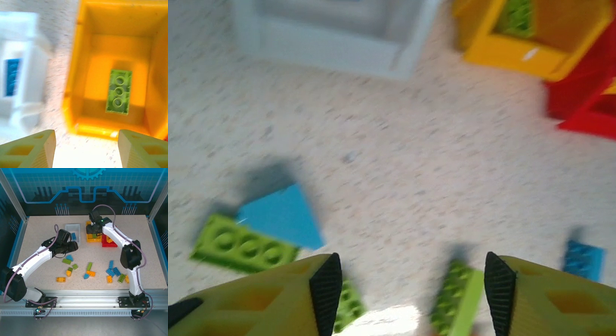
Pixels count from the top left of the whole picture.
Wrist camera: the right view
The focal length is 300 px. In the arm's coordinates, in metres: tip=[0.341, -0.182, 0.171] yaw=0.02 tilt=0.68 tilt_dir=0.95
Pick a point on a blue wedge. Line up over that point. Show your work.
Blue wedge: pixel (281, 214)
Going straight down, the gripper lands at: (328, 214)
Gap right in the picture ≈ -0.036 m
Gap up in the picture ≈ 0.006 m
Picture right, in the arm's axes = (cos(yaw), sin(yaw)) = (cos(0.02), sin(0.02)) = (1.000, 0.020)
Picture up, in the arm's axes = (-sin(yaw), cos(yaw)) = (-0.020, 1.000)
Move = gap right · picture right + gap up · picture up = -0.036 · (1.000, 0.020) + 0.006 · (-0.020, 1.000) = (-0.036, 0.005) m
Goal = tip + move = (0.341, -0.182) + (-0.036, 0.005) = (0.305, -0.177) m
Distance to move = √((-0.036)² + 0.005²) = 0.036 m
Lined up before the move (within 0.02 m)? 0.036 ≥ 0.02, so no
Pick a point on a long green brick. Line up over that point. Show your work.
Long green brick: pixel (240, 245)
Going straight down, the gripper lands at: (328, 214)
Gap right in the picture ≈ -0.060 m
Gap up in the picture ≈ -0.017 m
Picture right, in the arm's axes = (cos(yaw), sin(yaw)) = (cos(0.02), sin(0.02)) = (1.000, 0.020)
Picture up, in the arm's axes = (-sin(yaw), cos(yaw)) = (-0.020, 1.000)
Move = gap right · picture right + gap up · picture up = -0.060 · (1.000, 0.020) + (-0.017) · (-0.020, 1.000) = (-0.060, -0.018) m
Goal = tip + move = (0.341, -0.182) + (-0.060, -0.018) = (0.281, -0.200) m
Distance to move = √((-0.060)² + (-0.018)²) = 0.063 m
Lined up before the move (within 0.02 m)? 0.063 ≥ 0.02, so no
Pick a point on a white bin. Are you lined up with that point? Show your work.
White bin: pixel (335, 41)
Going straight down, the gripper lands at: (328, 214)
Gap right in the picture ≈ -0.007 m, ignoring height (the point only appears right of the landing spot because of the viewpoint)
Gap up in the picture ≈ 0.121 m
Picture right, in the arm's axes = (cos(yaw), sin(yaw)) = (cos(0.02), sin(0.02)) = (1.000, 0.020)
Picture up, in the arm's axes = (-sin(yaw), cos(yaw)) = (-0.020, 1.000)
Move = gap right · picture right + gap up · picture up = -0.007 · (1.000, 0.020) + 0.121 · (-0.020, 1.000) = (-0.009, 0.121) m
Goal = tip + move = (0.341, -0.182) + (-0.009, 0.121) = (0.332, -0.061) m
Distance to move = √((-0.009)² + 0.121²) = 0.121 m
Lined up (within 0.02 m)? 0.121 ≥ 0.02, so no
